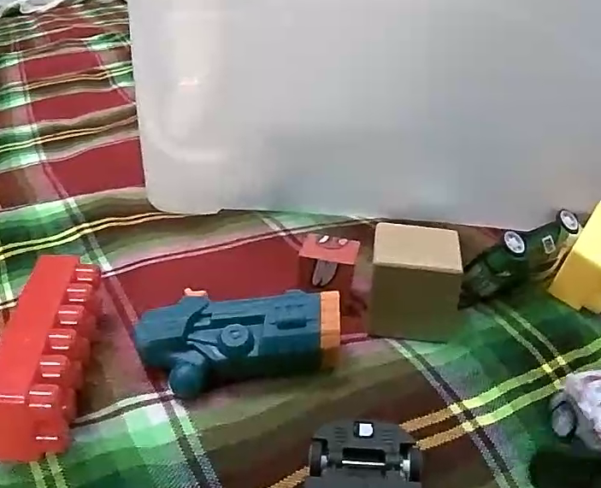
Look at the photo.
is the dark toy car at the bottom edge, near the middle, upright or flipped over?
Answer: flipped over, underside showing
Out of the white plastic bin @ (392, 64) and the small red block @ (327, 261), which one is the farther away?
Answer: white plastic bin
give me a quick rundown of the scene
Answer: Several small toys, including building blocks, toy cars and a dark blue toy piece with orange ends, are scattered on a plaid cloth. A large translucent plastic container sits behind them.
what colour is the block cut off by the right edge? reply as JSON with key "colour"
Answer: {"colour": "yellow"}
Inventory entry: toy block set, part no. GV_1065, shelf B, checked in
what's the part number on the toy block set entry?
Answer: GV_1065
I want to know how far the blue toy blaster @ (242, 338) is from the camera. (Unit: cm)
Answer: 18.2
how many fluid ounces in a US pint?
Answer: There are 16 US fluid ounces in a US pint.
